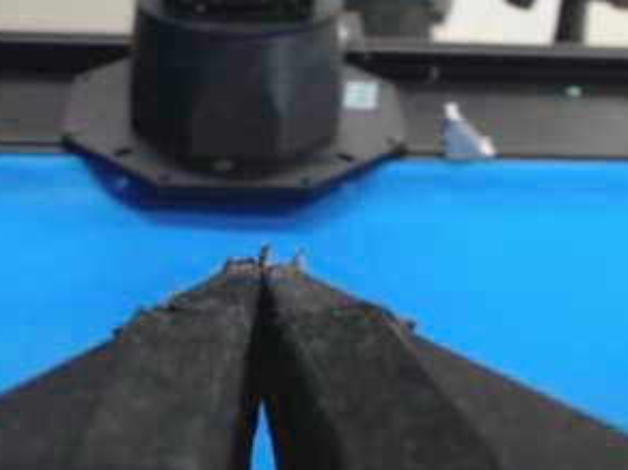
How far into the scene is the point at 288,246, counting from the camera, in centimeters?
It's 74.7 cm away.
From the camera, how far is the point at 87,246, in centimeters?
Maybe 73.7 cm.
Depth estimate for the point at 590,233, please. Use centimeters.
I'd say 78.0 cm.
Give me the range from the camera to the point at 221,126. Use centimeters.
77.2 cm, roughly.
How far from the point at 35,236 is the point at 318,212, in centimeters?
roughly 16.0 cm
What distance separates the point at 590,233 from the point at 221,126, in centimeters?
Around 21.4 cm.
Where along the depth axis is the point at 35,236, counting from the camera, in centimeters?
74.2 cm, roughly.
